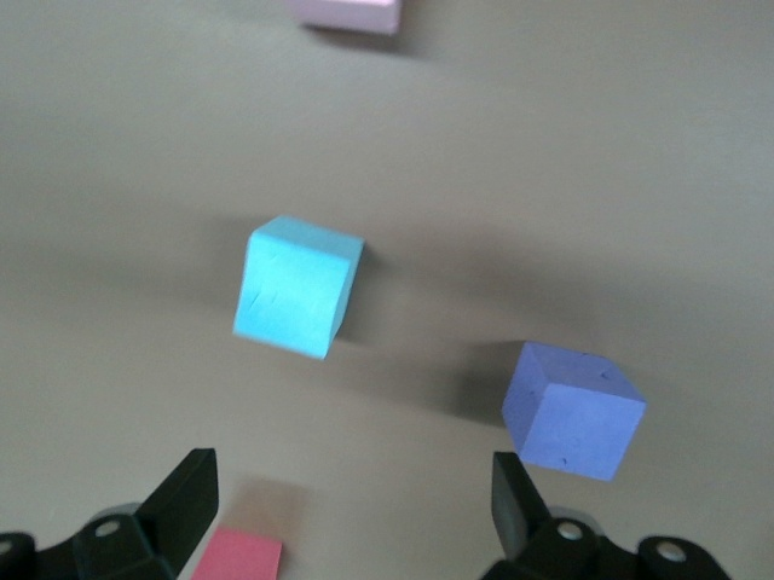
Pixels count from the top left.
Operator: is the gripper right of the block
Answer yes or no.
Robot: Yes.
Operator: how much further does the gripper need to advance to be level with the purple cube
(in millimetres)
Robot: 113 mm.
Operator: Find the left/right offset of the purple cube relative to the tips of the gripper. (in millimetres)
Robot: 121 mm right.
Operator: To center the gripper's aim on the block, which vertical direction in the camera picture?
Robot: Up.
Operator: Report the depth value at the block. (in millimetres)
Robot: 274 mm.
